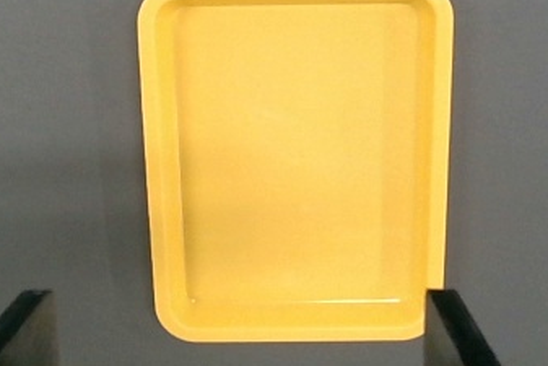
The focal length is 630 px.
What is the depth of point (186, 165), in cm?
58.1
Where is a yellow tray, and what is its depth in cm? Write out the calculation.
Pixel: (295, 95)
Edge pixels: (147, 161), (446, 158)
Size in the image = sqrt((446 - 147)**2 + (161 - 158)**2) = 299 px
Physical size ~ 26.1 cm
Distance from the camera = focal length * physical size / size in the image = 630 * 26.1 / 299 = 55.0 cm
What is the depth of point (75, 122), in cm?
57.8
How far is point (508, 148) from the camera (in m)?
0.57
